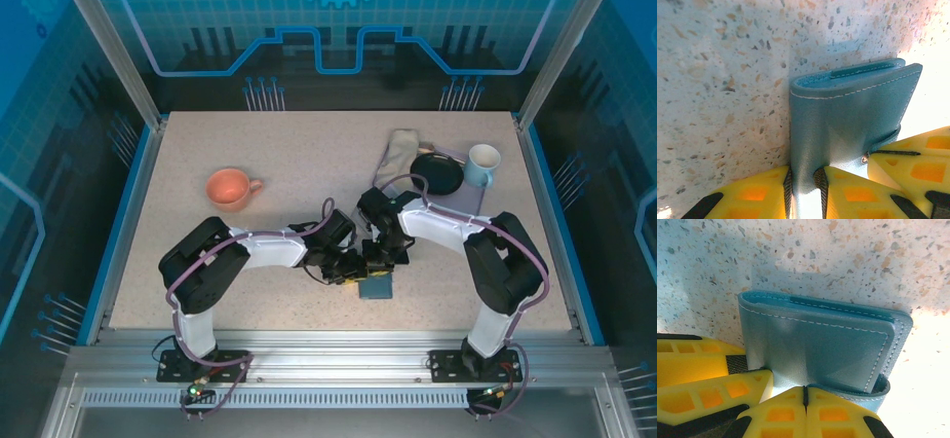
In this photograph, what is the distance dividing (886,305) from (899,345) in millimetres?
20

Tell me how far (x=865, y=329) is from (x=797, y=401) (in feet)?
0.13

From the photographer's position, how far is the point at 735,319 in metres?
0.11

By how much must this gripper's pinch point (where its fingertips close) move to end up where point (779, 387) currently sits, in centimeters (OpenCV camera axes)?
(-1.6, -0.1, 1.2)

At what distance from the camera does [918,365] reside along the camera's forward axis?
0.319 feet

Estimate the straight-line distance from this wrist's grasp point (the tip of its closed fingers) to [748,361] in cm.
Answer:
4.0

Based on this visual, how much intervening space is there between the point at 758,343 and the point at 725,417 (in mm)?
38

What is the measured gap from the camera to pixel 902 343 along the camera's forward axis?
8.5 centimetres

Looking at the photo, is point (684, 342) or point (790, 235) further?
point (684, 342)

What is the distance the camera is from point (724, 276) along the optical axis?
0.09 m

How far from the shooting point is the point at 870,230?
68mm

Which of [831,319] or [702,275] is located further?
[702,275]

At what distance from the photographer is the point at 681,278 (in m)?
0.10

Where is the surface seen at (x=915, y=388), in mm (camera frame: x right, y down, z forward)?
(67, 35, 107)

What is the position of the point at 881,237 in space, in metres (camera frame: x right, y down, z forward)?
(0.030, -0.036, 0.069)

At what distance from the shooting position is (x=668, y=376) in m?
0.09

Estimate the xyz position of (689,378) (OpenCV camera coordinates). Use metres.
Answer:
(-0.060, 0.025, 0.092)

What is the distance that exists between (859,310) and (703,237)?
0.264ft

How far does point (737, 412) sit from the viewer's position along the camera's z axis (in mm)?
68

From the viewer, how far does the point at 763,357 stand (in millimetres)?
96

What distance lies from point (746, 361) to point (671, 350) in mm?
39

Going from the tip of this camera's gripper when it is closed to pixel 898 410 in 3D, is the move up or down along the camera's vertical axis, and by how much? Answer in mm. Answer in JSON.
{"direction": "down", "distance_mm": 20}

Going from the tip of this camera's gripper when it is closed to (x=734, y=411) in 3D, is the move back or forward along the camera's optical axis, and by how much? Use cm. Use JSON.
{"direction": "back", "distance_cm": 2.6}

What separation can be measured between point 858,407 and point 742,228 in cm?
8.9
